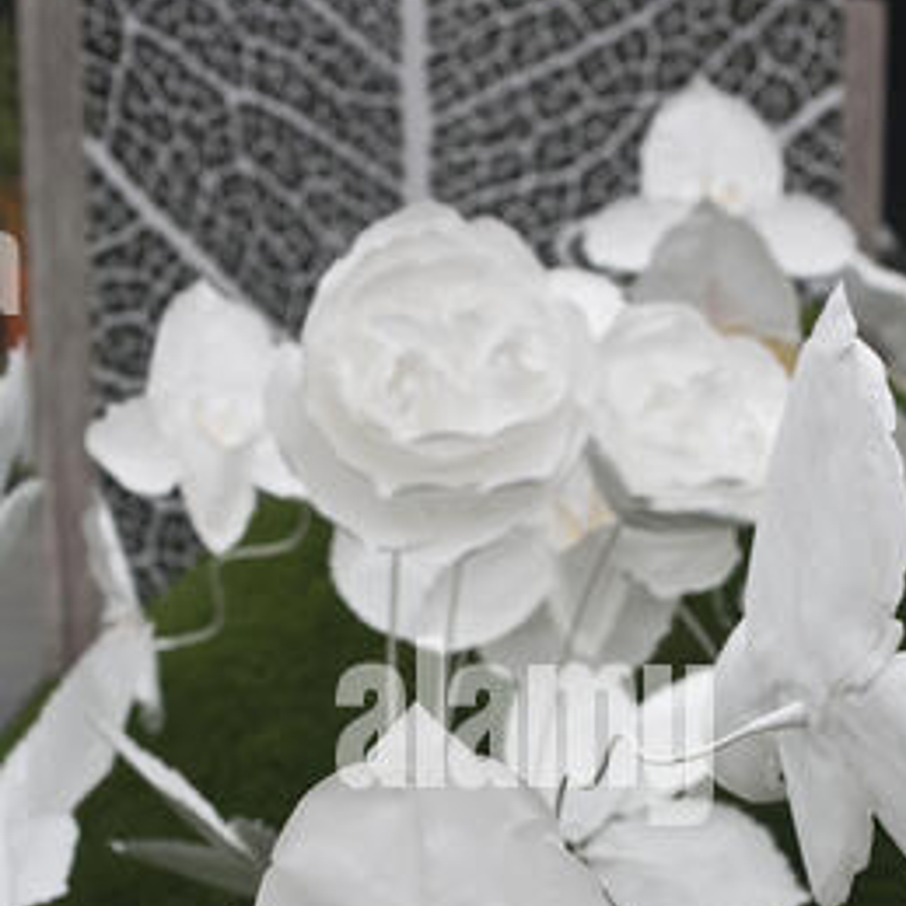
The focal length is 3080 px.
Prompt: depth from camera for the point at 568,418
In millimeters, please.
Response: About 4183 mm.

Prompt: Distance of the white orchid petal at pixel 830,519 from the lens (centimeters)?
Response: The depth is 312.7 cm.

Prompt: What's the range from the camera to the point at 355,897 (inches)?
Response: 126.8 in from the camera.

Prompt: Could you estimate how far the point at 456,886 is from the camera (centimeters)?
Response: Its depth is about 320.7 cm.

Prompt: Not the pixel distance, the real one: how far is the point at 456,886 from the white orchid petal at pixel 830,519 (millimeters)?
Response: ~542 mm

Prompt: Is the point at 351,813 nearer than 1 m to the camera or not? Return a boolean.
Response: false

